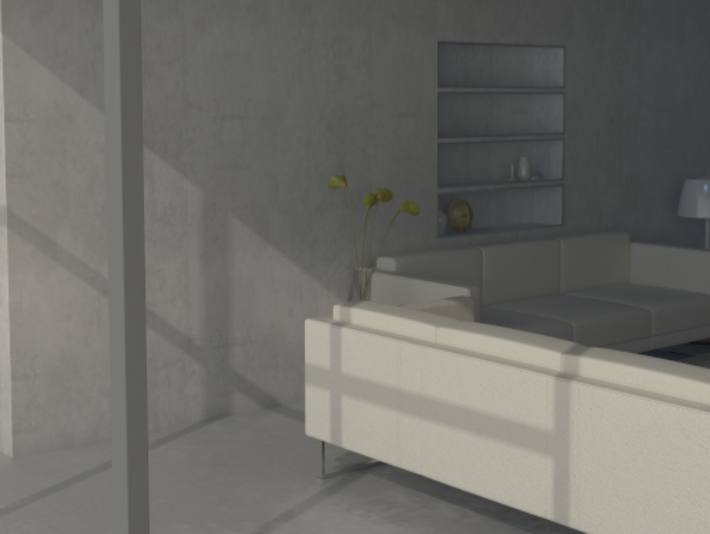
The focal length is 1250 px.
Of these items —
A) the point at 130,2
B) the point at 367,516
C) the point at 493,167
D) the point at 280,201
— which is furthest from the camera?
the point at 493,167

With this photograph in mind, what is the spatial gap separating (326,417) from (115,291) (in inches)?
107

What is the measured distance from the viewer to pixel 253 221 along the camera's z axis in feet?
18.4

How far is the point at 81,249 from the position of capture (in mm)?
5111

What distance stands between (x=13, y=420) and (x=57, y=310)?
45 cm

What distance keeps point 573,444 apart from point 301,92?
2.58 metres

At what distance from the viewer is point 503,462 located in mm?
3876

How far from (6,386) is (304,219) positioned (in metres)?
1.51

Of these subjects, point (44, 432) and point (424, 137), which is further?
point (424, 137)

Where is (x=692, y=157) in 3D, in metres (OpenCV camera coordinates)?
(2.06, -0.67, 7.50)

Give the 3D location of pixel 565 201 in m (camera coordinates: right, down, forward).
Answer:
(1.16, -0.36, 6.84)

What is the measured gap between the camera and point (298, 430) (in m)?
5.36

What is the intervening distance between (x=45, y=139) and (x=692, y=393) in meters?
2.79

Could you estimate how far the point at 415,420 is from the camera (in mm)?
4195

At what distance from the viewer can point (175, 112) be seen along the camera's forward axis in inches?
209

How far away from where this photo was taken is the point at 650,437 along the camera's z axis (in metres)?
3.40

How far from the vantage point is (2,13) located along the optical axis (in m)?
4.80

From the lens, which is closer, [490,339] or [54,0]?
[490,339]

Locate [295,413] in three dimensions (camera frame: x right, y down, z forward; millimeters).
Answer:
(-259, 645, 5637)

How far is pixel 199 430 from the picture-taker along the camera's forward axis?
5.38 metres

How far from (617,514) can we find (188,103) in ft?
8.85

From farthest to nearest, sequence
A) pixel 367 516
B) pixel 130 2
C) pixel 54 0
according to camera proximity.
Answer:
pixel 54 0
pixel 367 516
pixel 130 2

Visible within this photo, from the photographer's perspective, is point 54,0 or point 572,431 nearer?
point 572,431
